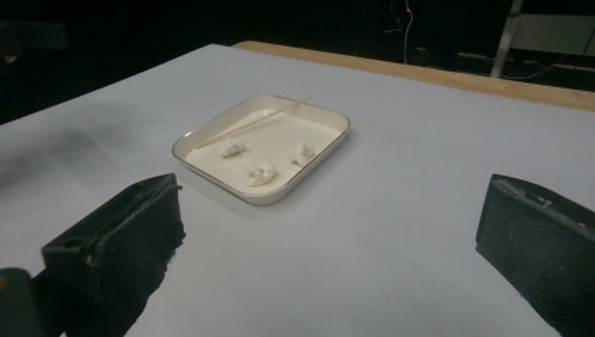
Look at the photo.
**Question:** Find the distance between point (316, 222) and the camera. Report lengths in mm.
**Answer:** 241

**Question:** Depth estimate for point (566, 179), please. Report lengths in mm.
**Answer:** 244

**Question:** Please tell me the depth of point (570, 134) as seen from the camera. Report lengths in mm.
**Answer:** 288

